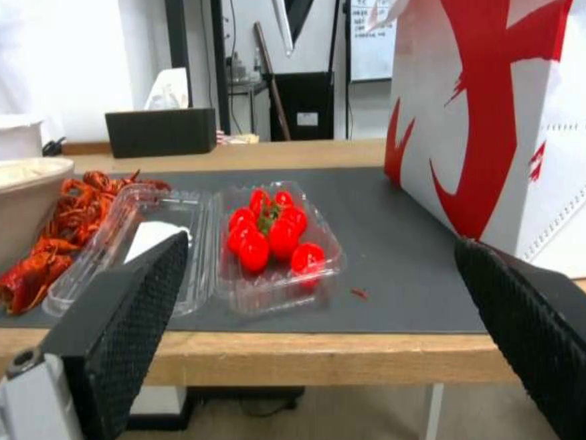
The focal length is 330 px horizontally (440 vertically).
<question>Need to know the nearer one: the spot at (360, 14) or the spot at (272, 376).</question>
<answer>It looks like the spot at (272, 376) is nearer.</answer>
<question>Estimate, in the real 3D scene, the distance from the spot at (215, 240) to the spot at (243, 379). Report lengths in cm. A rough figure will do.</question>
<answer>My estimate is 14 centimeters.</answer>
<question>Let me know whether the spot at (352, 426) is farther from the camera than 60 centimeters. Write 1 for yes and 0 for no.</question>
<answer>1</answer>
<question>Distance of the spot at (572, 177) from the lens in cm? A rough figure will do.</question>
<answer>25 centimeters, roughly.</answer>
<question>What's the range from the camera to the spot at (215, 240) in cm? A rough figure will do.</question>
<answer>Approximately 34 centimeters.</answer>
